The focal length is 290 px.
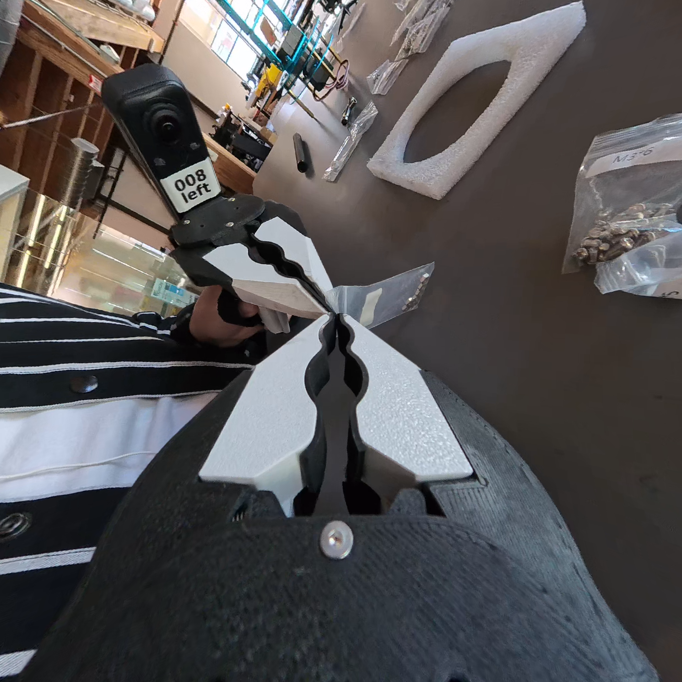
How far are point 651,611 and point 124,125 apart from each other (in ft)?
0.984

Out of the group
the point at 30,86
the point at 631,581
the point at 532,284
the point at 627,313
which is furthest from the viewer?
the point at 30,86

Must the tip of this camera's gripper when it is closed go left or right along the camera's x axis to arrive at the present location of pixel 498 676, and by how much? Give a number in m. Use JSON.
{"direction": "right", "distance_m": 0.022}

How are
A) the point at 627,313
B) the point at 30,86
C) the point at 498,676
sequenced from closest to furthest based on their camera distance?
the point at 498,676, the point at 627,313, the point at 30,86

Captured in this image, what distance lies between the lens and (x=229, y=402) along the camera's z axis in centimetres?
8.4

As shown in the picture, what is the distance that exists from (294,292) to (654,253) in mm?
141

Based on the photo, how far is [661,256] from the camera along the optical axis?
8.7 cm

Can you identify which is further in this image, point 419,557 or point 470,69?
point 470,69

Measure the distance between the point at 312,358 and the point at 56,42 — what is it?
417.1 centimetres

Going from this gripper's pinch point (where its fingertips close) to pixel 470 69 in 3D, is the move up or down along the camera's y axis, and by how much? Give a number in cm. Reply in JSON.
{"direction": "up", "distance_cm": 20.3}

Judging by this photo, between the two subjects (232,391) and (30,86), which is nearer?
(232,391)

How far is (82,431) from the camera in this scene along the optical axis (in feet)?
0.601

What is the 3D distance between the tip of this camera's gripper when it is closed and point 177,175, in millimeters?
160

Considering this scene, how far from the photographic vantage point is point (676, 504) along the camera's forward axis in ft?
0.269

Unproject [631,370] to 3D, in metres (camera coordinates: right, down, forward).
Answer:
(0.101, 0.010, 0.099)

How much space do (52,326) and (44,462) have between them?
122 millimetres

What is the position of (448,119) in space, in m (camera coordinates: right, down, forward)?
(0.086, -0.178, 0.230)

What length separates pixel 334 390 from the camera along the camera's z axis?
0.213 metres

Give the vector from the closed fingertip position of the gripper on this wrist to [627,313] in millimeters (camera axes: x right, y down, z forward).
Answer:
(107, 3, -48)

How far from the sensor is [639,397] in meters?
0.095

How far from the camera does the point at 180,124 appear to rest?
0.592 ft

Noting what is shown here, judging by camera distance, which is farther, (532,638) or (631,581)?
(631,581)

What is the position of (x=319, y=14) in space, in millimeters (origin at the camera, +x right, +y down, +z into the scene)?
(-373, -5677, 4968)

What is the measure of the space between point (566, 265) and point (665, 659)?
5.03 inches

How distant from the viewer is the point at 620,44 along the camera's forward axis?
0.144 m

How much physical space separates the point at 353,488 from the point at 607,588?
0.109 metres

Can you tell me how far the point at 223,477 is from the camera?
0.211 ft
